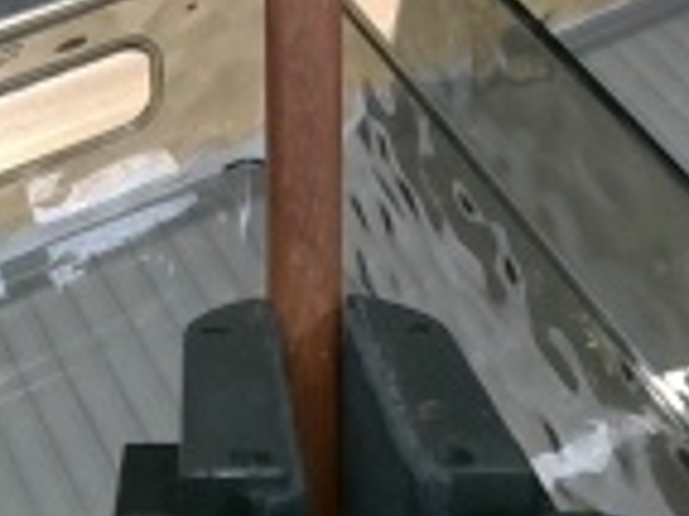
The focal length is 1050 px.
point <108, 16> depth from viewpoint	232 mm
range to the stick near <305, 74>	95 mm
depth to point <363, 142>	249 mm
